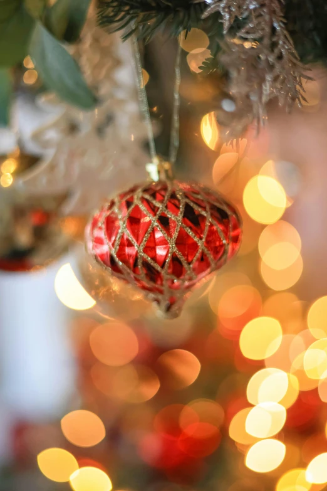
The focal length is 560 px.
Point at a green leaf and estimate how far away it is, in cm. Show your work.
Position in the image: (59, 69)
Edges: (33, 32), (88, 108)
Apparent size = √((88 - 33)² + (108 - 32)²) = 94 px
Actual size ≈ 4.9 cm
Distance from the camera = focal length × actual size / apparent size = 560 × 4.9 / 94 = 29.2 cm
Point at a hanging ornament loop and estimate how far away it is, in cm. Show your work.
Position in the image: (163, 222)
Edges: (136, 39), (168, 318)
Apparent size = √((168 - 136)² + (318 - 39)²) = 281 px
Actual size ≈ 14.8 cm
Distance from the camera = focal length × actual size / apparent size = 560 × 14.8 / 281 = 29.5 cm
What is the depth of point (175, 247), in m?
0.29
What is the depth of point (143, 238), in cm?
29.2
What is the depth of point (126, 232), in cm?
29.4
